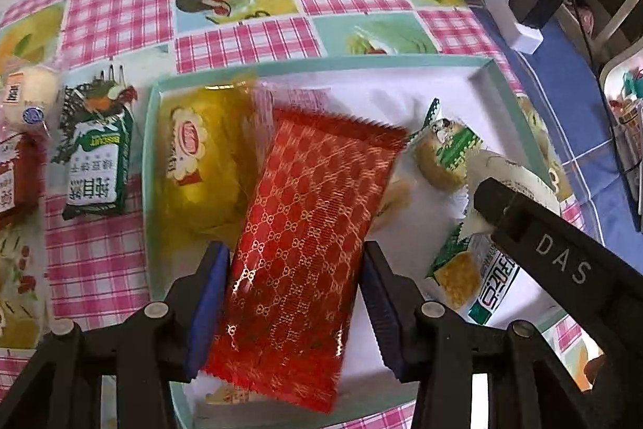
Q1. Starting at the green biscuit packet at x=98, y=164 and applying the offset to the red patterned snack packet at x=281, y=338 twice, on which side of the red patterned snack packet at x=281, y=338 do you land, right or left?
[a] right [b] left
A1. a

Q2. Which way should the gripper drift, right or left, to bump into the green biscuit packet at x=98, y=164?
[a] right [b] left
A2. b

